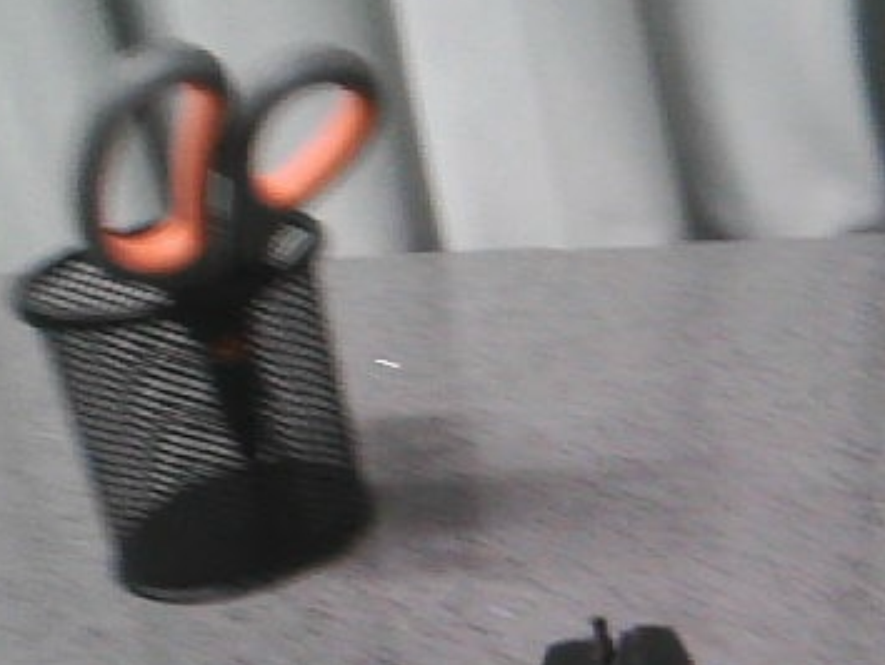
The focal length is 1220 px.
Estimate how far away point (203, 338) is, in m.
0.330
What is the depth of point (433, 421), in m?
0.464
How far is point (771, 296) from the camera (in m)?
0.533
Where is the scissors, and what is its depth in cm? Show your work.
Position in the image: (211, 238)
Opposite edges: (78, 161), (338, 173)
Size in the image = sqrt((338 - 78)^2 + (173 - 161)^2) = 260 px
Real size: about 6.7 cm
Distance from the camera = focal length * real size / size in the image = 1220 * 6.7 / 260 = 31.4 cm
